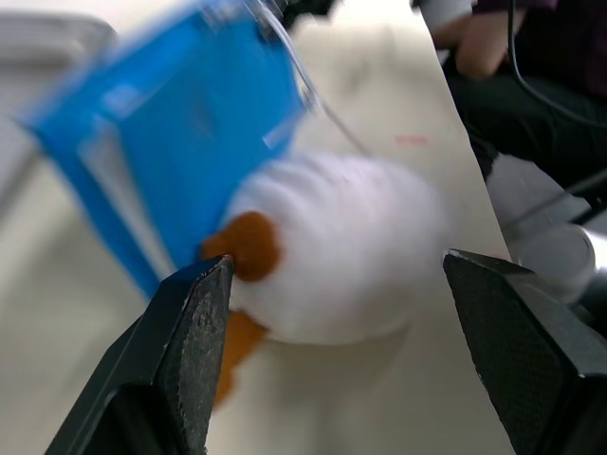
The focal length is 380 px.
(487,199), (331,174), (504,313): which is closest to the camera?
(504,313)

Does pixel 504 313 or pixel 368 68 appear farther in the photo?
pixel 368 68

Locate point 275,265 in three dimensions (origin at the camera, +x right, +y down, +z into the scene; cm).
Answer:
(-0.8, 1.0, 10.3)

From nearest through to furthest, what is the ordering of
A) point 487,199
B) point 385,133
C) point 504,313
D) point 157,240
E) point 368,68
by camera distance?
point 504,313 → point 157,240 → point 487,199 → point 385,133 → point 368,68

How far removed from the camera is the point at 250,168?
0.472 feet

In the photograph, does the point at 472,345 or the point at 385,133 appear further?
the point at 385,133

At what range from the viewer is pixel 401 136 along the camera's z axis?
245mm

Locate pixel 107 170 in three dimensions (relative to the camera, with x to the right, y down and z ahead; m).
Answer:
(-0.046, -0.014, 0.085)

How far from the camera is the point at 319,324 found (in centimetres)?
10.8

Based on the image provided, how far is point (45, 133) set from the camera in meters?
0.08

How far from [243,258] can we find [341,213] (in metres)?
0.03

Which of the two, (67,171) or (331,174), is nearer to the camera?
(67,171)

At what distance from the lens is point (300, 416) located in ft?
0.38

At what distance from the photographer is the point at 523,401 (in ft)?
0.22

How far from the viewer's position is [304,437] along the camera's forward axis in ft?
0.37

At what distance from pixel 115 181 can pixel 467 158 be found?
20.8cm

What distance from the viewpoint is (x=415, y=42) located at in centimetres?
40.0

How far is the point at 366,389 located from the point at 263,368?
0.115 ft

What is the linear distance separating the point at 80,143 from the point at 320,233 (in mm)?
63

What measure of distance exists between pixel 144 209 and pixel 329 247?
0.05 m

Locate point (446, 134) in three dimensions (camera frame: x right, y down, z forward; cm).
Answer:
(9.5, -6.4, 25.1)

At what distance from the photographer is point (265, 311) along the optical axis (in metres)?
0.11

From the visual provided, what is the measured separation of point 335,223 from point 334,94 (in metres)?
0.21
